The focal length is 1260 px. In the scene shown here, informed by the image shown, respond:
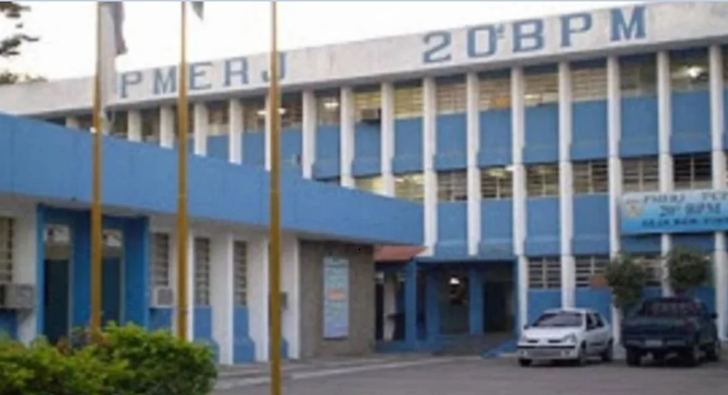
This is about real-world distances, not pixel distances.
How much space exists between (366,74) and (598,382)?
73.5 feet

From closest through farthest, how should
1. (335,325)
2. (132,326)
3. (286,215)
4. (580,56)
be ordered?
1. (132,326)
2. (286,215)
3. (335,325)
4. (580,56)

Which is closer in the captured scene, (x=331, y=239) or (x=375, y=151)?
(x=331, y=239)

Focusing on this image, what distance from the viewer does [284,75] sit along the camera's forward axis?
4784cm

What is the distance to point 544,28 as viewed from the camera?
43.6m

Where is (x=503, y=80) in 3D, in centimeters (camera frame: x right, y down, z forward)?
(506, -426, 4572)

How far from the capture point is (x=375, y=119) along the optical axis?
4741cm

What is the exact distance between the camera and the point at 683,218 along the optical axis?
42.0 m

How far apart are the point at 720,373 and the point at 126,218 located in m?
14.2

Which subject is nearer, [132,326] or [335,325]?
[132,326]

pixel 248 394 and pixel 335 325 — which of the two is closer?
pixel 248 394

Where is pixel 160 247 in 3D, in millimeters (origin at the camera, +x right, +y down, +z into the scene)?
(-4787, 1170, 29594)

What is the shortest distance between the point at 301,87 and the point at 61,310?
23118 mm

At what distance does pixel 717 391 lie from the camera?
23.7m

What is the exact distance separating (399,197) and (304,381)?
67.6ft

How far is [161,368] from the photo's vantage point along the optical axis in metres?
13.9

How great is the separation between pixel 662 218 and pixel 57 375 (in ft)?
111

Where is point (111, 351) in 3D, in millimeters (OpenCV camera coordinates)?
(-2813, 1718, 13992)

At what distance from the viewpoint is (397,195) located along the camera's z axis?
4697 cm

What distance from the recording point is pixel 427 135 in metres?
46.5

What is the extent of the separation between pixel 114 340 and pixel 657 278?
31.6m

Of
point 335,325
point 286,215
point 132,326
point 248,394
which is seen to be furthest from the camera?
point 335,325

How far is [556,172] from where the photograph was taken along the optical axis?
44.8 m
